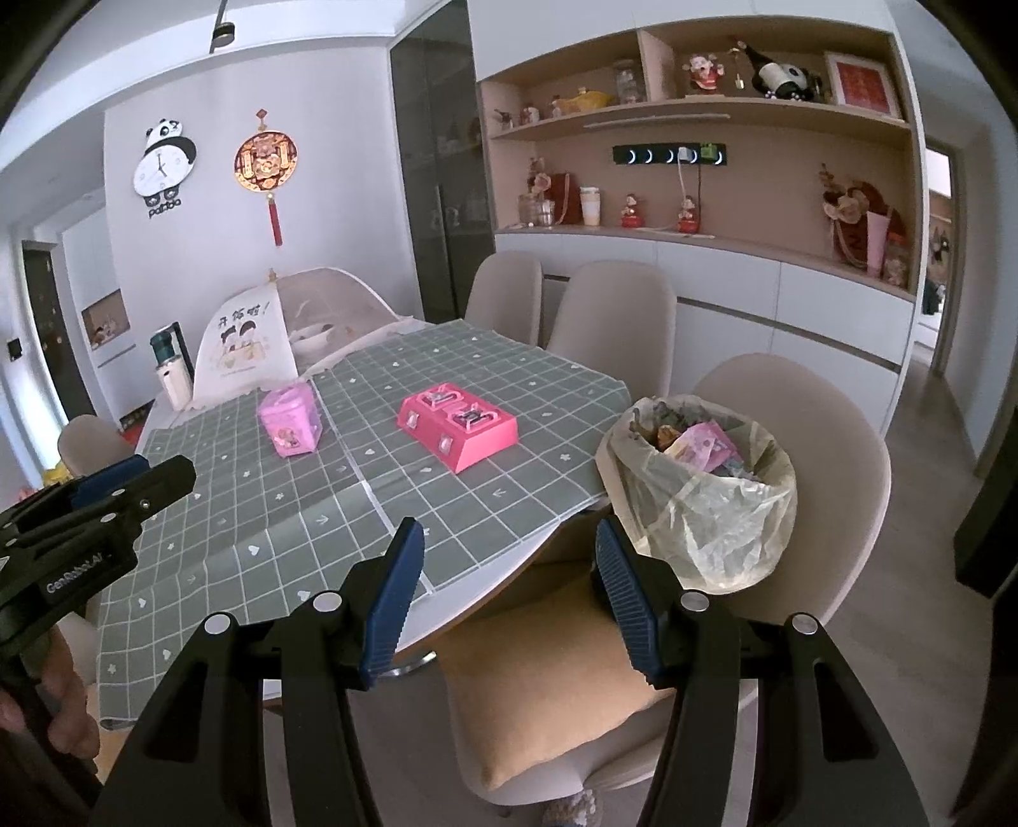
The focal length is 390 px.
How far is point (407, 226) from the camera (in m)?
2.168
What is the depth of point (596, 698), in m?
0.407
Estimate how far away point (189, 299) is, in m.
1.507
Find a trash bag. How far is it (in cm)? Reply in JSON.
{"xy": [723, 532], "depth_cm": 33.6}
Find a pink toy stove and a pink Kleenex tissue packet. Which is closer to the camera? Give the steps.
Pink toy stove: at (457, 426), depth ≈ 50.5 cm
Pink Kleenex tissue packet: at (705, 446), depth ≈ 41.8 cm
Depths: 41.8 < 50.5
Answer: pink Kleenex tissue packet
